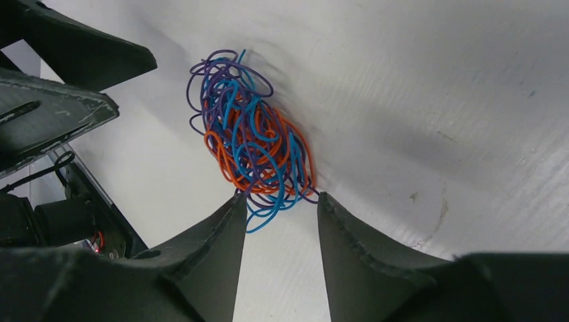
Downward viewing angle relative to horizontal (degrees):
53
